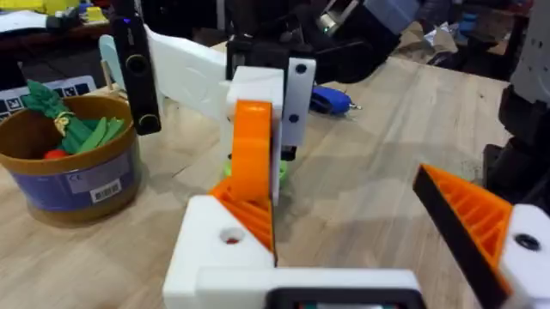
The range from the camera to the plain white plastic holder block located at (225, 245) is fifteen centimetres.
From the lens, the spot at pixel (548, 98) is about thirty-one centimetres away.
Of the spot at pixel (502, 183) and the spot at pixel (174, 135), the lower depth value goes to the spot at pixel (502, 183).
